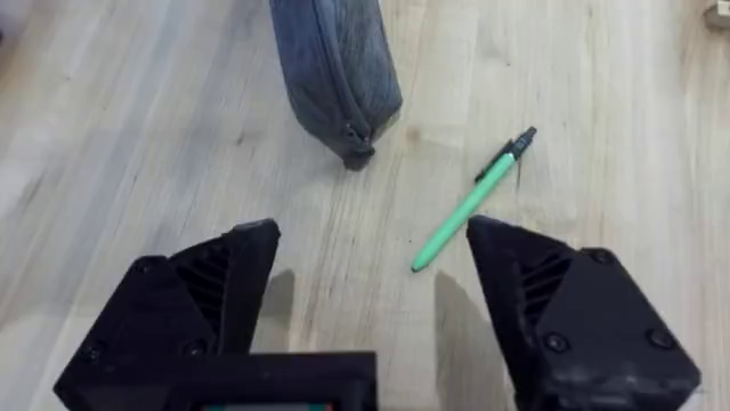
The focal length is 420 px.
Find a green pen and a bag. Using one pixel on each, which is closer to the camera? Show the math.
Green pen: at (470, 203), depth ~ 29.8 cm
Bag: at (332, 62), depth ~ 24.5 cm
Compare the depths: 24.5 < 29.8
Closer: bag
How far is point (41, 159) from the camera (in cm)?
29.1
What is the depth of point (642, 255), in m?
0.304
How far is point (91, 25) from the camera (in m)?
0.328
